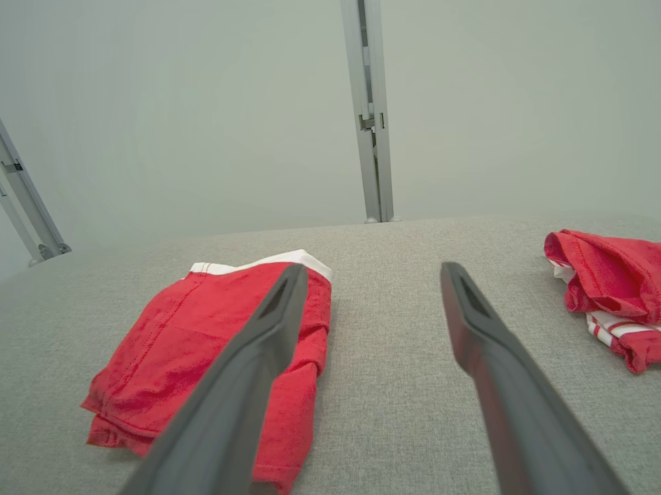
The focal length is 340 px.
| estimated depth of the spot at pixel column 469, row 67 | 70 centimetres |
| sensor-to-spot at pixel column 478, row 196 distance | 82 centimetres |
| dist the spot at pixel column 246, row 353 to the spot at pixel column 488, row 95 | 82 centimetres |
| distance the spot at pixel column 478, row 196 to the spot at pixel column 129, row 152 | 93 centimetres |
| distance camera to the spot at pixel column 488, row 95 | 71 centimetres |
